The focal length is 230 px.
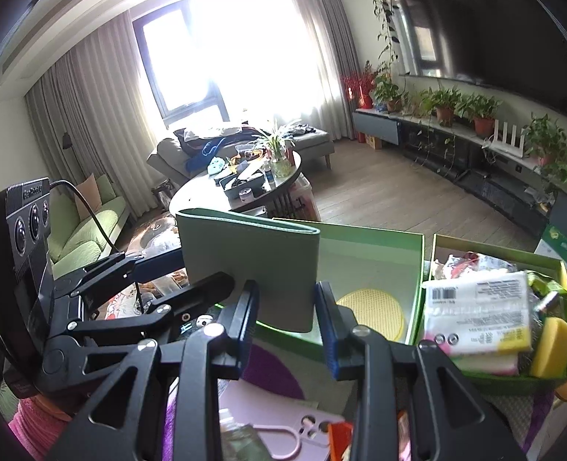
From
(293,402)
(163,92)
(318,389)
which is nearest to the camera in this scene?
(293,402)

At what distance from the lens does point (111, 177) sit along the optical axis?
1.936 meters

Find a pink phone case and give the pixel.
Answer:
[285,436]

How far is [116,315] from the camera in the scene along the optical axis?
3.694 feet

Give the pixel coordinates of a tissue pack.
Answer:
(477, 314)

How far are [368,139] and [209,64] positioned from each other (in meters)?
1.920

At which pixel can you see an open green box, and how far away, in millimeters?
(418, 248), 307 millimeters

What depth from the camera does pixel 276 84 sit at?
2.119 meters

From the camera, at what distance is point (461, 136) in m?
1.022

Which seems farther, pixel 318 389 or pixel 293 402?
pixel 318 389

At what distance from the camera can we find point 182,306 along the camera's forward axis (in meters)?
0.111

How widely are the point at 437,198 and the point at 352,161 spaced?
0.951 meters

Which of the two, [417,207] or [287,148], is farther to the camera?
[417,207]

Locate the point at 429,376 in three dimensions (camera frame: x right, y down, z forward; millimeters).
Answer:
(45, 45, 48)

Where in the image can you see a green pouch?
(245, 451)

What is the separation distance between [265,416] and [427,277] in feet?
0.920

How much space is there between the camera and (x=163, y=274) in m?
0.159

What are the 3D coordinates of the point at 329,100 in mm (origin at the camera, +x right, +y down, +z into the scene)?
(517, -1481, 2244)

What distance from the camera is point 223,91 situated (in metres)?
2.047

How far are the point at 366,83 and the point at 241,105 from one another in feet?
4.393

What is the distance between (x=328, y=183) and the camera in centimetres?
176.8

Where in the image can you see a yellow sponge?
(550, 348)
